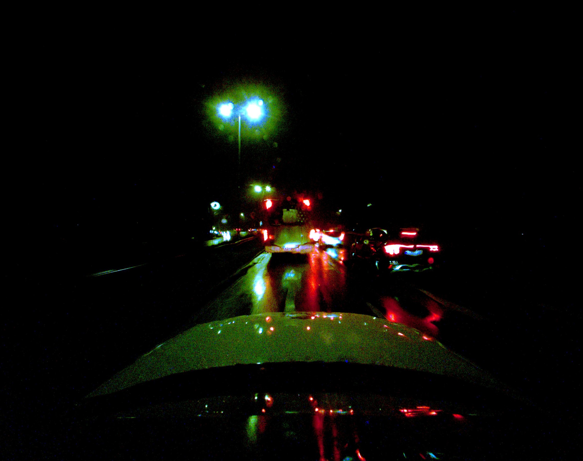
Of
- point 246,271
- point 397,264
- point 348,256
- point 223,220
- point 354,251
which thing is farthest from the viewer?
point 223,220

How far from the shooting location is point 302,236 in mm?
10875

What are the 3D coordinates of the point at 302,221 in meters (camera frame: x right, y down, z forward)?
(0.33, -0.38, 10.89)

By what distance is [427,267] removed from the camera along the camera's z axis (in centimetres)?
593

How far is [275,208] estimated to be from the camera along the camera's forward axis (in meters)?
10.9

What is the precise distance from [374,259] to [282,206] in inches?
214

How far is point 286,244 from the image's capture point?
10.9 metres

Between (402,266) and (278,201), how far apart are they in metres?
6.67

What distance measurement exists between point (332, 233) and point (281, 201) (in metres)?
8.46

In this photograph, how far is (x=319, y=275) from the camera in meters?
7.31

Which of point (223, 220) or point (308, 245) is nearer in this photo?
point (308, 245)

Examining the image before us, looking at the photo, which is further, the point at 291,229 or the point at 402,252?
the point at 291,229

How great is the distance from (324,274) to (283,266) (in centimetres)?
397

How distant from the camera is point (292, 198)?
11.0 metres

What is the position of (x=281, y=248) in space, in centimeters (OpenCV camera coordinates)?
(-68, 95, 1089)

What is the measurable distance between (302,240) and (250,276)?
4.20 m

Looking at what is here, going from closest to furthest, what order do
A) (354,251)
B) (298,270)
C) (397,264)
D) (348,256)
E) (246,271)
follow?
1. (397,264)
2. (246,271)
3. (354,251)
4. (298,270)
5. (348,256)

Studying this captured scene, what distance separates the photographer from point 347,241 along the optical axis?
17.9m

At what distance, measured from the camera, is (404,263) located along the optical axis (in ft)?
19.6

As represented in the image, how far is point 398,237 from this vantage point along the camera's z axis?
6165mm

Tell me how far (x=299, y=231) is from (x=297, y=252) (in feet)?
3.44

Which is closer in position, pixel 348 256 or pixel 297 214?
pixel 297 214

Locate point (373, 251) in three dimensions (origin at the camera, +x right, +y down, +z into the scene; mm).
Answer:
(2459, 694, 6900)
